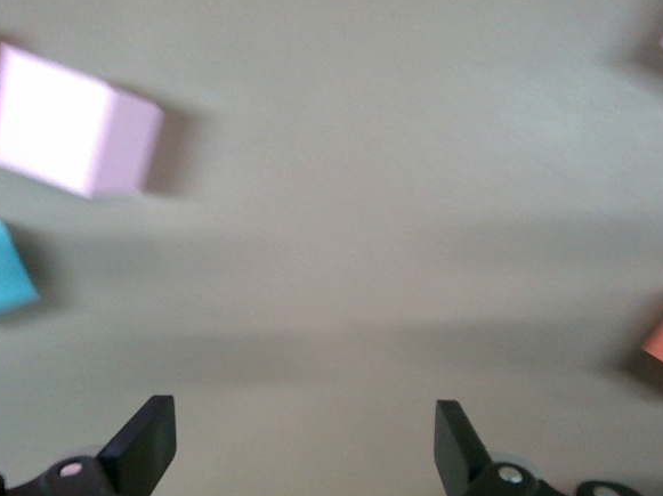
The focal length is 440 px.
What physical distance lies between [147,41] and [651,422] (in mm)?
431

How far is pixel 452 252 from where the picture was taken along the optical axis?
0.296 m

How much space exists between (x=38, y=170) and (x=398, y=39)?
22.4 centimetres

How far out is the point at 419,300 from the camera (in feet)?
0.991

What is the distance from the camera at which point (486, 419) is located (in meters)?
0.312

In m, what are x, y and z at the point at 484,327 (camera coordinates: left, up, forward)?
(-0.105, -0.055, 0.302)

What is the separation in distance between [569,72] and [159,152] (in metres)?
0.270

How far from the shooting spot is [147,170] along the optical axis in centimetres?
30.1

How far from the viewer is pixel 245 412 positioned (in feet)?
1.058

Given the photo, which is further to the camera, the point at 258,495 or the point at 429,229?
the point at 258,495

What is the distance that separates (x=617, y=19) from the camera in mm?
270

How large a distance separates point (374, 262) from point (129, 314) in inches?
7.07

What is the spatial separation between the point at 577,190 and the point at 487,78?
94 millimetres

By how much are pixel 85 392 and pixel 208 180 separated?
187 millimetres

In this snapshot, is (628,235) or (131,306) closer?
(628,235)

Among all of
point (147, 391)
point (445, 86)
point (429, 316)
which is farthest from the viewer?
point (147, 391)

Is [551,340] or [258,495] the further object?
[258,495]

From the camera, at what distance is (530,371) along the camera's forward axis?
30.5 cm

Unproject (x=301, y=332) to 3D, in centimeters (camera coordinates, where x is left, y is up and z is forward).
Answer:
(2.1, -5.9, 31.1)

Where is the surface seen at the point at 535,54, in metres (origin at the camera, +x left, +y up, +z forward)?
(-0.127, 0.121, 0.275)

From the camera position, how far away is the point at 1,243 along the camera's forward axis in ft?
1.003

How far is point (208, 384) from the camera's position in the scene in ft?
1.053

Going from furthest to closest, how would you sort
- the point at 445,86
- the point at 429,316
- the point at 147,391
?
the point at 147,391 → the point at 429,316 → the point at 445,86
